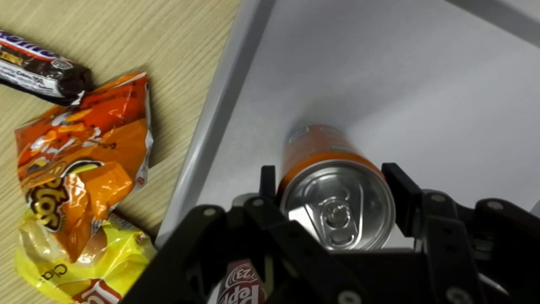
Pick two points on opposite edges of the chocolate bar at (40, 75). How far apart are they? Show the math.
True span ~ 3.3 cm
Edge pixels: (33, 95), (49, 51)
Span in the image = sqrt((49 - 33)**2 + (95 - 51)**2) = 47 px
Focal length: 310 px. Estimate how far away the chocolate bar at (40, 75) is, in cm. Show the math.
Depth = focal length * true span / span in the image = 310 * 3.3 / 47 = 21.8 cm
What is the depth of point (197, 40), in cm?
22.8
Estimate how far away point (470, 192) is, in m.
0.26
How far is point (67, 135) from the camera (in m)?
0.21
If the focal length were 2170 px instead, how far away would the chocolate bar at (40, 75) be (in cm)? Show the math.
Depth = focal length * true span / span in the image = 2170 * 3.3 / 47 = 152.4 cm
